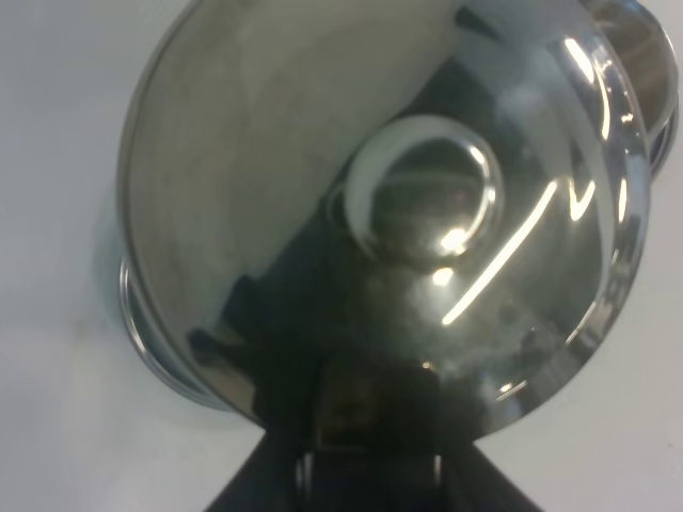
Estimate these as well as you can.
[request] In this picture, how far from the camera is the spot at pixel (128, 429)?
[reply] 243mm
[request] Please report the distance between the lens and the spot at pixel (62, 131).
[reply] 241mm
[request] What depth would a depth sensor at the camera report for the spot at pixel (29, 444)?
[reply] 240mm
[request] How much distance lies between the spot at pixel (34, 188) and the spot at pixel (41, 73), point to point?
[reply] 42mm
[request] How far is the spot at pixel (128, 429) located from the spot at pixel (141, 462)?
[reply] 13mm
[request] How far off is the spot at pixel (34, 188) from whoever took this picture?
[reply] 241mm
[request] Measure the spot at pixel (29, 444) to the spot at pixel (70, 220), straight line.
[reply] 83mm
